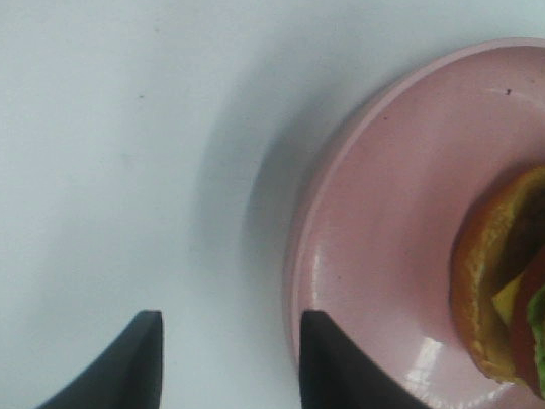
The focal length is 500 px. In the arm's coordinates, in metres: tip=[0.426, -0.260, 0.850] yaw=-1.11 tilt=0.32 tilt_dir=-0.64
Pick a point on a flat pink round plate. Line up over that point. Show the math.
Flat pink round plate: at (385, 275)
Where the gripper would land: (164, 240)
Offset right in the picture ~ 0.101 m
Offset up in the picture ~ -0.021 m
Picture right, in the arm's axes = (cos(yaw), sin(yaw)) = (cos(-1.11), sin(-1.11)) = (0.445, -0.896)
Picture up, in the arm's axes = (-sin(yaw), cos(yaw)) = (0.896, 0.445)
Move = offset right * picture right + offset up * picture up = 0.101 * (0.445, -0.896) + (-0.021) * (0.896, 0.445) = (0.026, -0.100) m
Goal = tip + move = (0.426, -0.260) + (0.026, -0.100) = (0.452, -0.360) m
Length of the move = sqrt(0.026**2 + (-0.100)**2) = 0.103 m
Already lined up (within 0.02 m)? 0.103 >= 0.02, so no
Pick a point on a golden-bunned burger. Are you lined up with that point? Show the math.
Golden-bunned burger: at (512, 284)
Where the gripper would land: (164, 240)
Offset right in the picture ~ 0.132 m
Offset up in the picture ~ -0.014 m
Picture right, in the arm's axes = (cos(yaw), sin(yaw)) = (cos(-1.11), sin(-1.11)) = (0.445, -0.896)
Picture up, in the arm's axes = (-sin(yaw), cos(yaw)) = (0.896, 0.445)
Move = offset right * picture right + offset up * picture up = 0.132 * (0.445, -0.896) + (-0.014) * (0.896, 0.445) = (0.046, -0.125) m
Goal = tip + move = (0.426, -0.260) + (0.046, -0.125) = (0.472, -0.385) m
Length of the move = sqrt(0.046**2 + (-0.125)**2) = 0.133 m
Lined up (within 0.02 m)? 0.133 >= 0.02, so no
